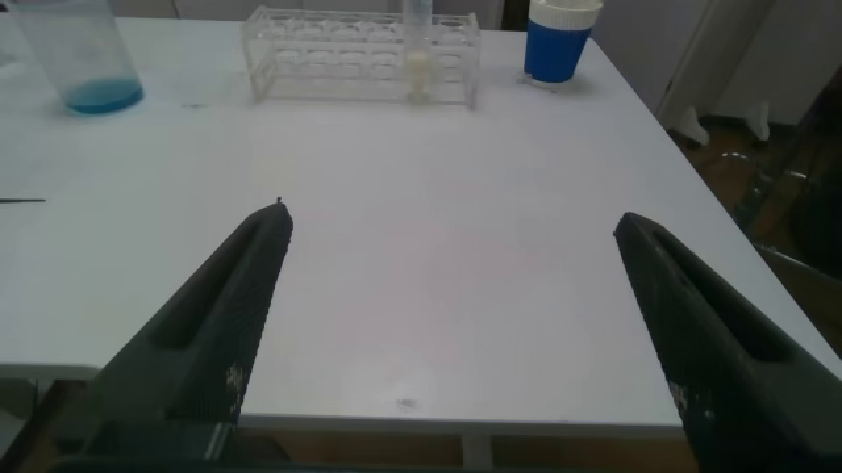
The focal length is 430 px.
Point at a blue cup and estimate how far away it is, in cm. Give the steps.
Pixel: (562, 19)
Edges: (528, 38), (584, 43)
Apparent size = sqrt((584 - 528)^2 + (43 - 38)^2) = 56 px
Actual size ≈ 6.1 cm
Depth = focal length * actual size / apparent size = 430 * 6.1 / 56 = 46.8 cm
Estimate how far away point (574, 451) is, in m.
0.235
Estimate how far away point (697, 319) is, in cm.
8.4
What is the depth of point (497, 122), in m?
0.443
